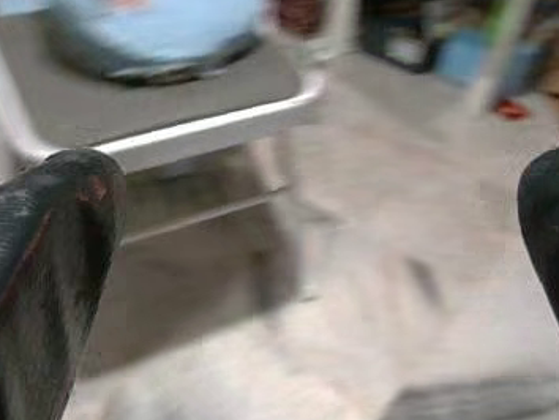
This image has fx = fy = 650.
- the spot at pixel <221, 371> camera range: 100.3 cm
- the spot at pixel <245, 297> z distance from camera: 110.8 cm
- the spot at pixel <147, 119> depth from viewpoint: 76.7 cm
- more distant of the spot at pixel <243, 300> / the spot at pixel <210, 56>: The spot at pixel <243, 300>
- the spot at pixel <119, 373> distance from viewpoint: 98.3 cm
- 3D dist the spot at pixel <245, 297> to the spot at pixel <256, 343>: 9.1 cm
